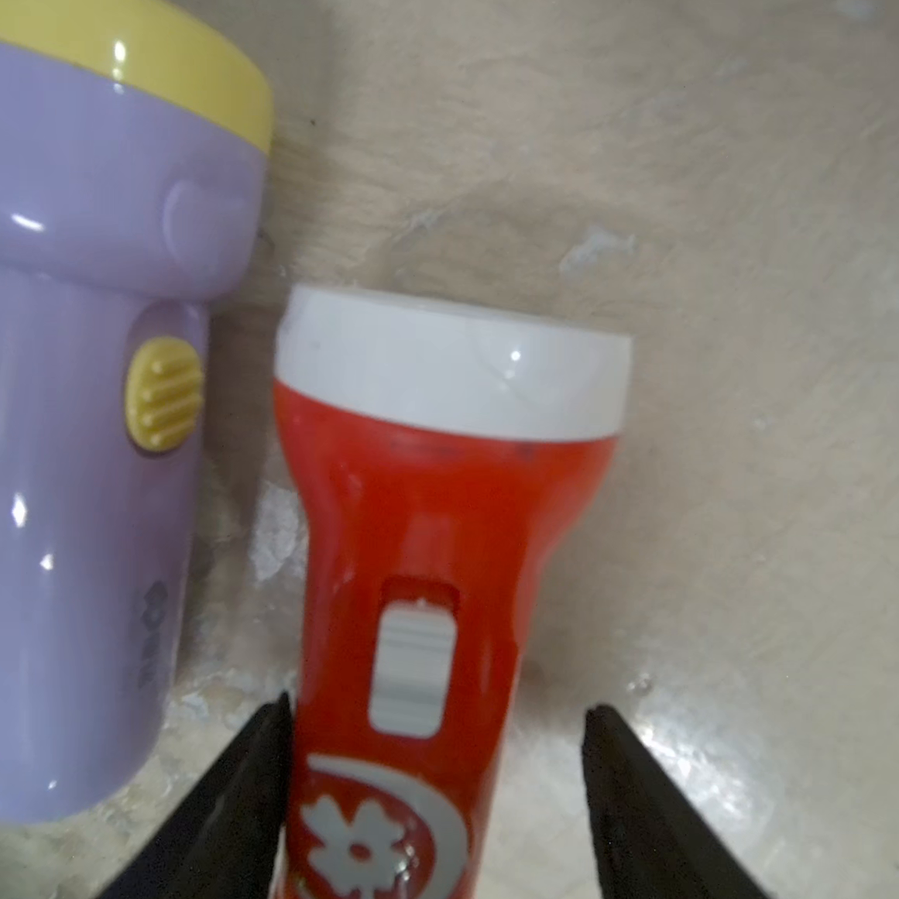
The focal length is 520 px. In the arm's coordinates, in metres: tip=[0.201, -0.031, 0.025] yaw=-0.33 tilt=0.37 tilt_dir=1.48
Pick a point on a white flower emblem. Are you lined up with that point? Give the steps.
White flower emblem: pixel (359, 864)
Where the gripper would land: (445, 737)
Error right in the image ≈ -0.008 m
Error up in the image ≈ 0.005 m, ignoring height (the point only appears below the landing spot because of the viewpoint)
Image right, in the arm's axes = (cos(yaw), sin(yaw)) = (cos(-0.33), sin(-0.33)) = (0.946, -0.324)
Image up, in the arm's axes = (-sin(yaw), cos(yaw)) = (0.324, 0.946)
Move = error right * image right + error up * image up = -0.008 * (0.946, -0.324) + 0.005 * (0.324, 0.946) = (-0.006, 0.007) m
Goal = tip + move = (0.201, -0.031) + (-0.006, 0.007) = (0.195, -0.024) m
Distance to move = sqrt((-0.006)^2 + 0.007^2) = 0.009 m
Lined up (within 0.02 m)? 0.009 < 0.02, so yes
